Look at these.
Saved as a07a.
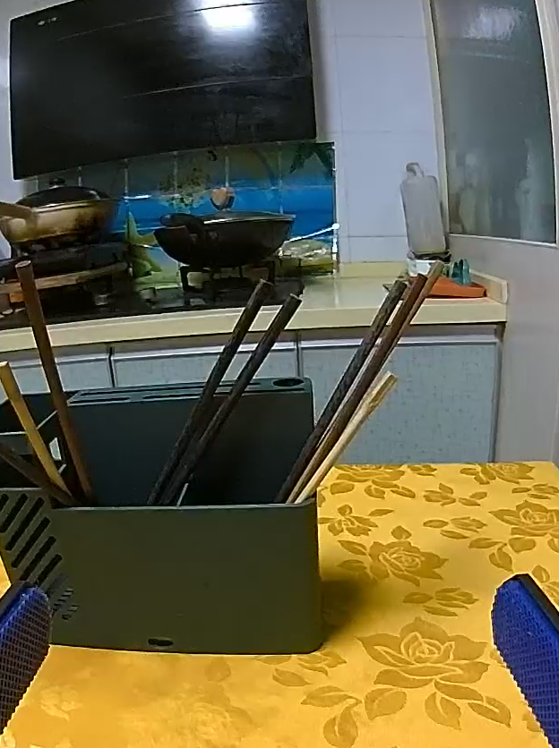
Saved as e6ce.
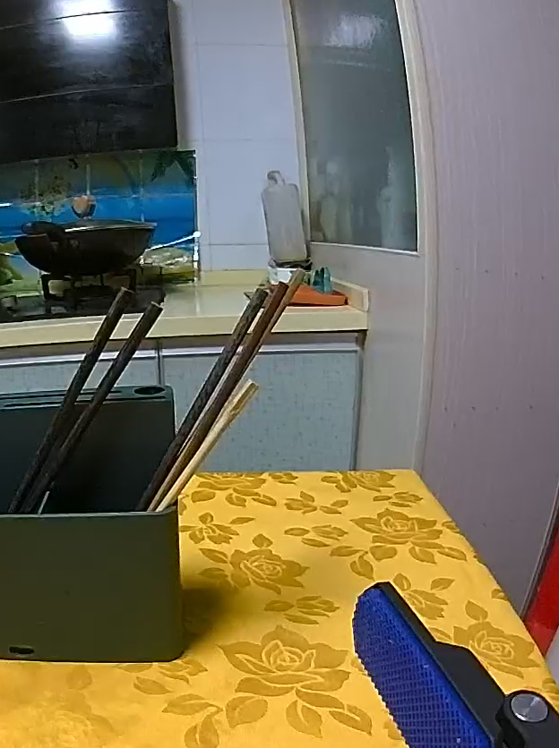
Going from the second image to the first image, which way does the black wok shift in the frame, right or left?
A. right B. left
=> A. right
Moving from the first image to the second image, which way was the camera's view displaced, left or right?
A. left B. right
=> B. right
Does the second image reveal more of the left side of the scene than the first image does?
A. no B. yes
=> A. no
